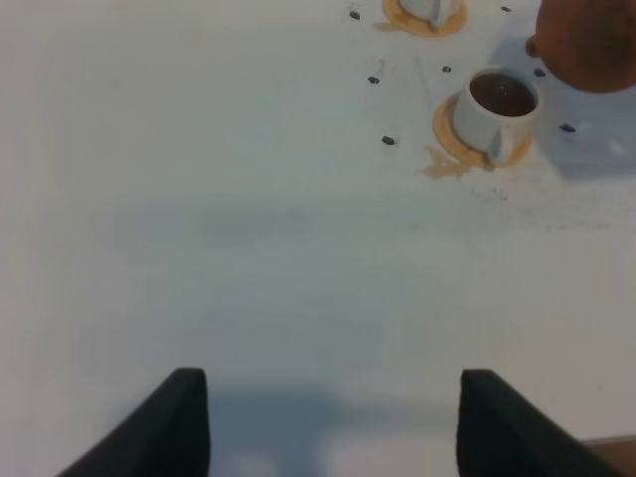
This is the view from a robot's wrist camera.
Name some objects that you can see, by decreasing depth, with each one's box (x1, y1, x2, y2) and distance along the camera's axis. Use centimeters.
round brown coaster: [383, 0, 468, 37], 51.3 cm
round brown coaster: [433, 94, 533, 169], 45.1 cm
white coffee cup: [453, 67, 543, 164], 42.2 cm

